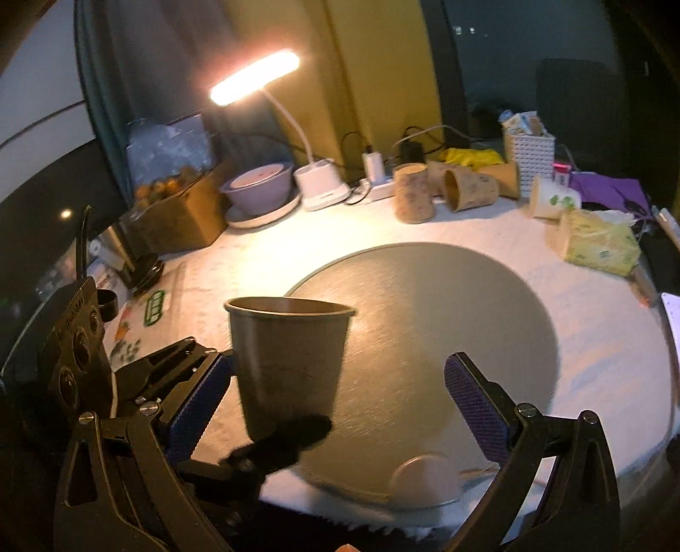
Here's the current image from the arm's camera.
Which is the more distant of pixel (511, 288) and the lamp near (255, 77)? the lamp near (255, 77)
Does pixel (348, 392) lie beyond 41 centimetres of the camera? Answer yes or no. no
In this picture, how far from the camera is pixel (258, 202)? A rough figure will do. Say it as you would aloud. fifty centimetres
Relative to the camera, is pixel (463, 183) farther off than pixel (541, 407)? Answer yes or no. yes
